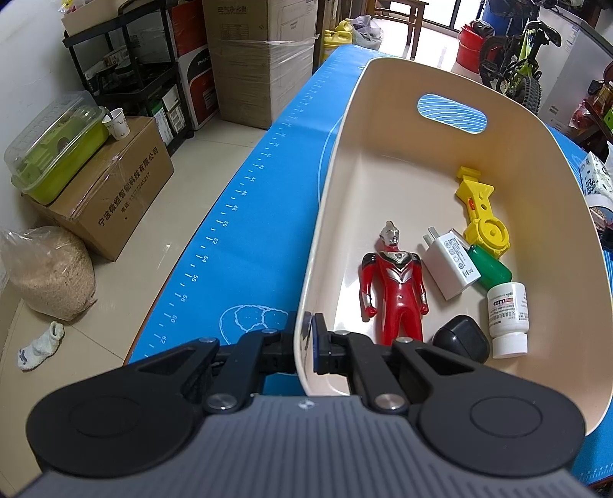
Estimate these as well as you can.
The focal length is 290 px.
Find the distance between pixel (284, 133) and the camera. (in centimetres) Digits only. 32.9
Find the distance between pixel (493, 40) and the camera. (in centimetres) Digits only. 99.0
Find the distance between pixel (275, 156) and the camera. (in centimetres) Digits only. 30.8
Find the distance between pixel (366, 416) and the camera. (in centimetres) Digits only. 5.4
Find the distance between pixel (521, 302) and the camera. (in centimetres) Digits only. 19.0
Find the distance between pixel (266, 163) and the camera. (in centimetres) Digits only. 30.2
